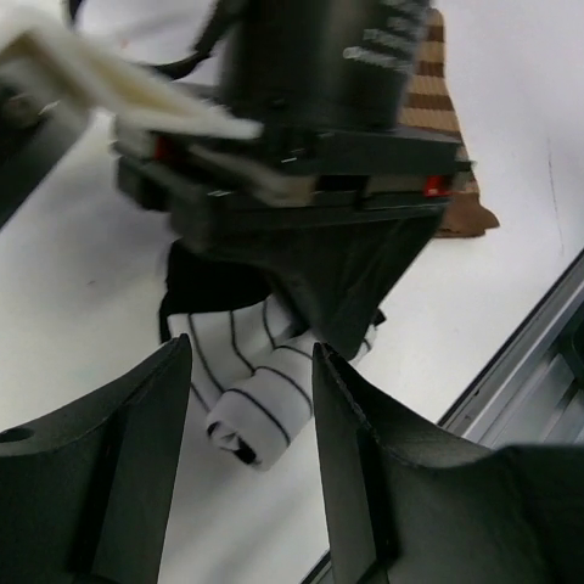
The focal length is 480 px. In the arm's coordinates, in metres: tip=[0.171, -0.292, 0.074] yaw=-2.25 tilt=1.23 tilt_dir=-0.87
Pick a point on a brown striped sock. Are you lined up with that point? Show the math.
Brown striped sock: pixel (430, 110)
Where the gripper would land if it went straight down: (185, 375)
Error right in the picture: about 0.144 m
Error up in the picture: about 0.178 m
Picture right, in the arm's axes = (cos(yaw), sin(yaw)) = (cos(-2.25), sin(-2.25)) = (-0.628, -0.778)
Picture up, in the arm's axes = (-sin(yaw), cos(yaw)) = (0.778, -0.628)
Move = error right * picture right + error up * picture up = 0.144 * (-0.628, -0.778) + 0.178 * (0.778, -0.628) = (0.048, -0.224) m
Target = tip + move = (0.171, -0.292) + (0.048, -0.224) = (0.219, -0.516) m
Length of the move = sqrt(0.048^2 + (-0.224)^2) = 0.229 m
Lined up (within 0.02 m)? 0.229 >= 0.02, so no
